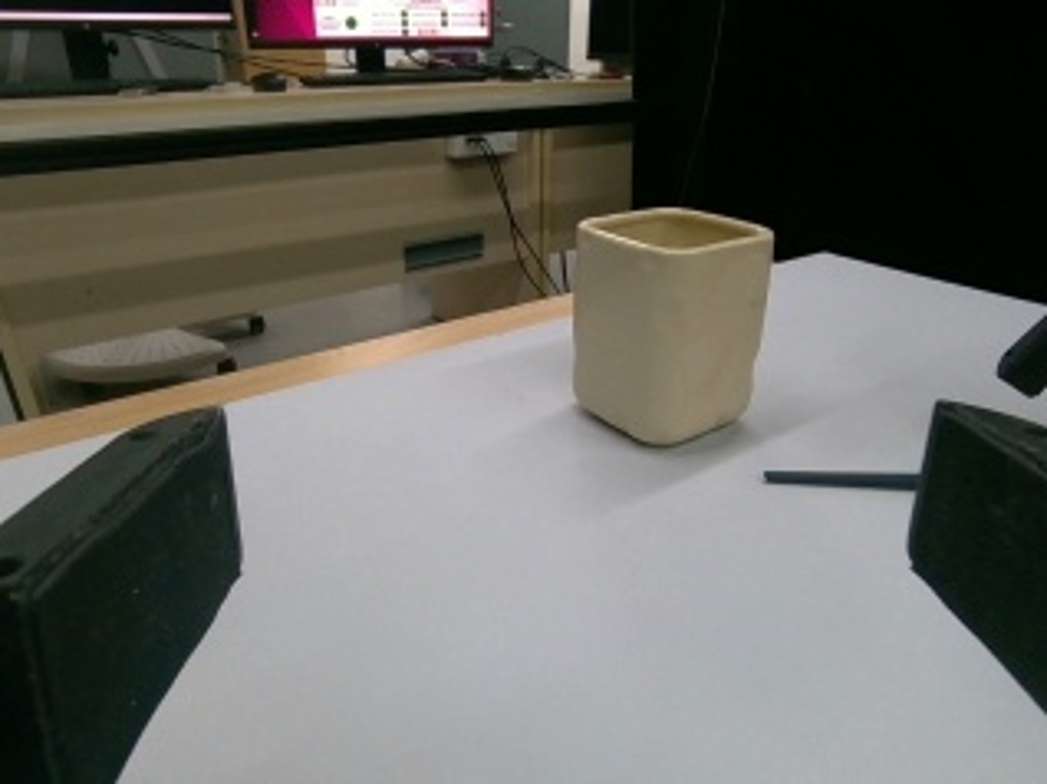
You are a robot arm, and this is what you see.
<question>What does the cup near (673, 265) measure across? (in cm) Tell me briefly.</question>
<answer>The span of the cup near (673, 265) from edge to edge is 9.9 cm.</answer>
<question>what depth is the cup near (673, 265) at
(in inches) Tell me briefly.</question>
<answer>The distance from the camera to the cup near (673, 265) is 12.9 in.</answer>
